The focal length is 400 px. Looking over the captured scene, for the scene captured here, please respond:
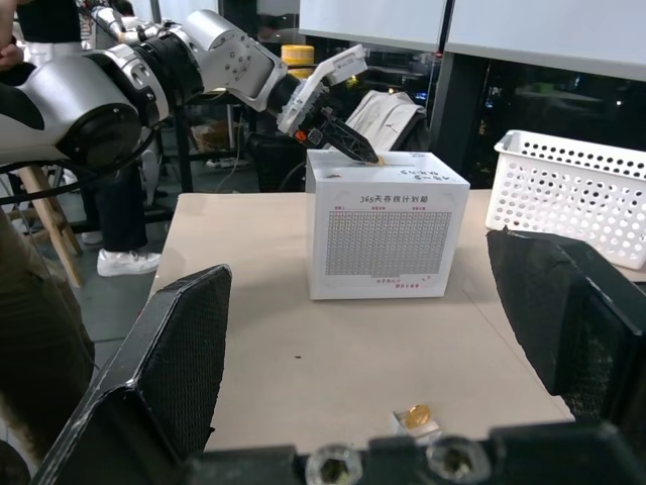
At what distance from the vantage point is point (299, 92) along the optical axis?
0.412 m

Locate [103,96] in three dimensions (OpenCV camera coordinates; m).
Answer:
(-0.161, -0.110, 0.293)

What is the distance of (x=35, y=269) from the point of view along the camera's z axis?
655 millimetres

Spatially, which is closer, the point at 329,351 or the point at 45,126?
the point at 45,126

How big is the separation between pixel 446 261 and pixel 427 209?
2.61 inches

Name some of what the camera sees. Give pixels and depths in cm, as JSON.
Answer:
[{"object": "box", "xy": [385, 237], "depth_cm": 42.5}]

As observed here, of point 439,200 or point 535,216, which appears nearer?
point 439,200

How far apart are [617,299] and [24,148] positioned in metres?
0.343

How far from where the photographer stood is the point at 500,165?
593 mm

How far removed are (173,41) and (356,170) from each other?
8.36 inches

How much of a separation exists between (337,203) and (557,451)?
0.371 meters

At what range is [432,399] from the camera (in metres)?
0.351

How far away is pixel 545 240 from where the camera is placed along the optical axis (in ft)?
0.249

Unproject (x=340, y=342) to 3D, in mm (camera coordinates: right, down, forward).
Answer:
(22, 101, 411)

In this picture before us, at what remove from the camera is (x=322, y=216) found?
0.417 m

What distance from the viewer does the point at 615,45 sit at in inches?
30.15

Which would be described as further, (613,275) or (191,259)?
(191,259)

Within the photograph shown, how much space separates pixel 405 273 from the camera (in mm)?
443
